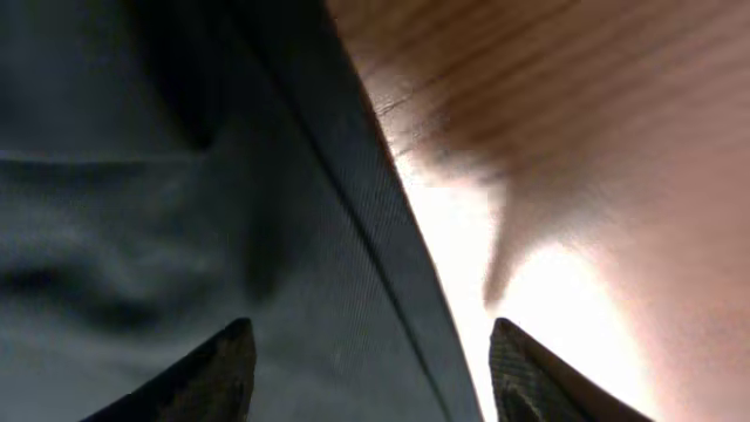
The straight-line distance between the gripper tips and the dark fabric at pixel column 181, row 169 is 62mm.
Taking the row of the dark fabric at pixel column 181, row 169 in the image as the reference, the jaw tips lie below it.
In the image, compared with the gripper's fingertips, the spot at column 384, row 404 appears lower.
